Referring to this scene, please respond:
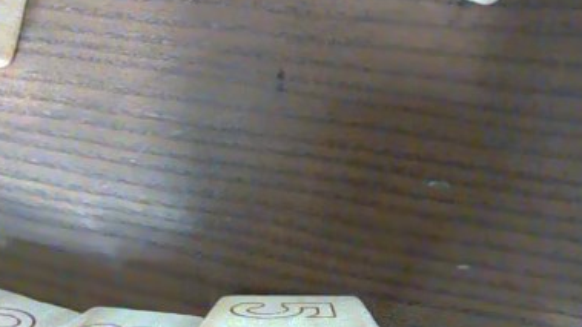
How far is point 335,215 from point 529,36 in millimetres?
51

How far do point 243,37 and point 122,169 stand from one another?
40mm

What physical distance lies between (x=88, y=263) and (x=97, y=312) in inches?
0.47

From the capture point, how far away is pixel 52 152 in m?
0.114

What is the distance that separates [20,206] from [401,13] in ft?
0.316

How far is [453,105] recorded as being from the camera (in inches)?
3.92

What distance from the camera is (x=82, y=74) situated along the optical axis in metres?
0.112

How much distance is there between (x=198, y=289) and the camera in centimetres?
11.0

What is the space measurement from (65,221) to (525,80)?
10.4cm

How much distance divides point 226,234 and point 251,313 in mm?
25

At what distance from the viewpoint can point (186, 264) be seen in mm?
111

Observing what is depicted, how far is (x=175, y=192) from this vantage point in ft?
0.361

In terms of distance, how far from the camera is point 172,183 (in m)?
0.110

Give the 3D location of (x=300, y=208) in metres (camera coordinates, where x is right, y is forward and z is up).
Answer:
(0.002, 0.106, -0.010)

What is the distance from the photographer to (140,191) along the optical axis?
0.365ft

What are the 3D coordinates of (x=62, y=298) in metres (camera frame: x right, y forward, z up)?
(-0.055, 0.116, -0.032)

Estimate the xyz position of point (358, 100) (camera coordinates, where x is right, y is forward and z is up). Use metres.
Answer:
(0.014, 0.102, 0.013)

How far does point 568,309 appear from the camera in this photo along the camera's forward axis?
98 mm
